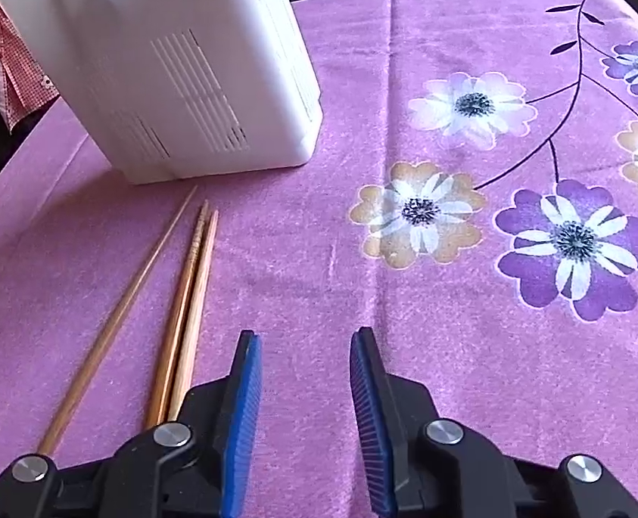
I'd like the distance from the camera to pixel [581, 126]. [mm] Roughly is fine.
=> 214
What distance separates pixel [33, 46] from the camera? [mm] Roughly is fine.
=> 200
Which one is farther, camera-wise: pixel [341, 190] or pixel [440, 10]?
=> pixel [440, 10]
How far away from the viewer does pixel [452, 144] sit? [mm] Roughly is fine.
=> 234
